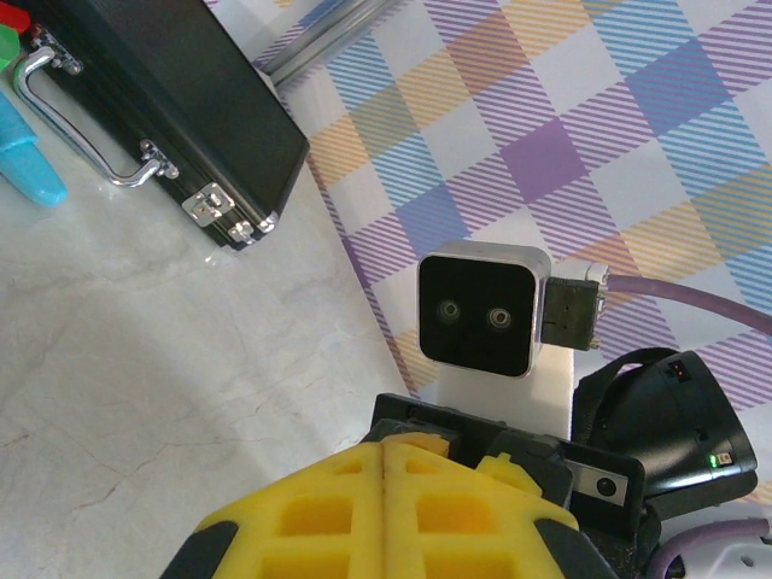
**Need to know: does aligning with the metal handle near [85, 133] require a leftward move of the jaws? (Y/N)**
Y.

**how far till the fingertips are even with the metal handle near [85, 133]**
30.6 cm.

